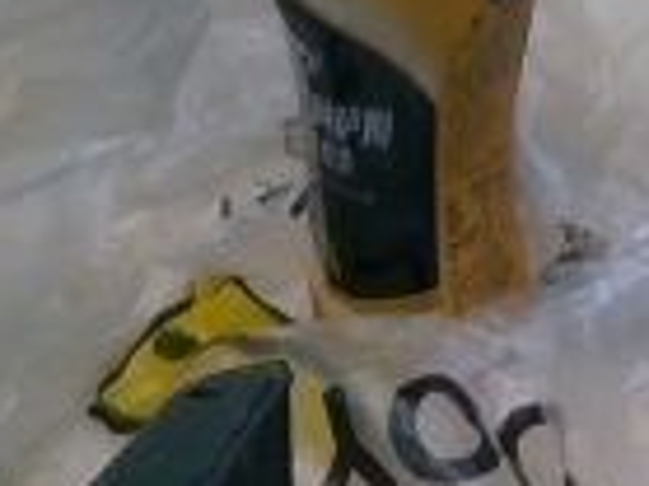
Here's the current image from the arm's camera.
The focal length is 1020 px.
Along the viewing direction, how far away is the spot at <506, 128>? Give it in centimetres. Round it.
~23cm
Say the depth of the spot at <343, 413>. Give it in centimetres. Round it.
~22cm
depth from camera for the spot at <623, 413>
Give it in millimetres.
~235mm
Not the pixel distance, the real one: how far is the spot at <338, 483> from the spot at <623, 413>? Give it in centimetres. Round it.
~7cm
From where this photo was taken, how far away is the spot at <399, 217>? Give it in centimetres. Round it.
~23cm
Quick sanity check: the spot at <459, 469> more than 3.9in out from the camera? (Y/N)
Y
